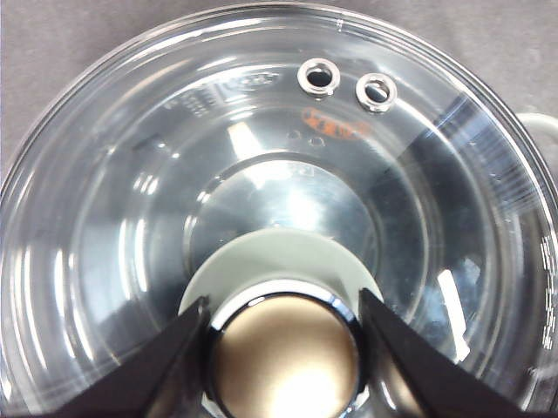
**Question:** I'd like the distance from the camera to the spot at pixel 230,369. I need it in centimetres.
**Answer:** About 8cm.

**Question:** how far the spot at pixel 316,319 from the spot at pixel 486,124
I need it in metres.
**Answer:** About 0.13m, straight-line.

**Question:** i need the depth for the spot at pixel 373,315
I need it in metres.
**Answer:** Roughly 0.09m from the viewpoint.

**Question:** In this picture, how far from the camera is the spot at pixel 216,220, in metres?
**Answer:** 0.25m.

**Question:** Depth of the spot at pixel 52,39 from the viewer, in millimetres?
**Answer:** I'd say 300mm.

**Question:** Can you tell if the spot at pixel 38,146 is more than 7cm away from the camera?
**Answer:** yes

